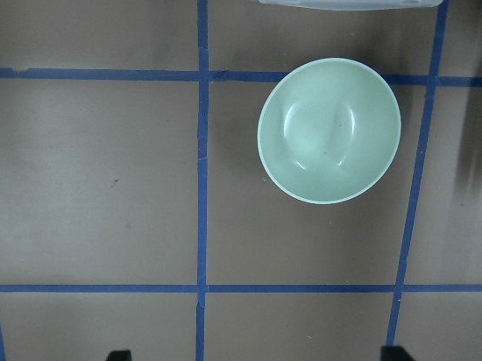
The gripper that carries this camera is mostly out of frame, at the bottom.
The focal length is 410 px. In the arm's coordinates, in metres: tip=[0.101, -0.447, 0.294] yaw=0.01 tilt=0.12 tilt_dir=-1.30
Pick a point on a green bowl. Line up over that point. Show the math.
Green bowl: pixel (329, 130)
Where the gripper would land: (226, 200)
Error right in the image ≈ 0.111 m
Error up in the image ≈ 0.075 m
Image right, in the arm's axes = (cos(yaw), sin(yaw)) = (cos(0.01), sin(0.01)) = (1.000, 0.010)
Image up, in the arm's axes = (-sin(yaw), cos(yaw)) = (-0.010, 1.000)
Move = error right × image right + error up × image up = 0.111 × (1.000, 0.010) + 0.075 × (-0.010, 1.000) = (0.110, 0.076) m
Goal = tip + move = (0.101, -0.447) + (0.110, 0.076) = (0.211, -0.371) m
Length of the move = √(0.110² + 0.076²) = 0.134 m
Already lined up (within 0.02 m)? 0.134 ≥ 0.02, so no
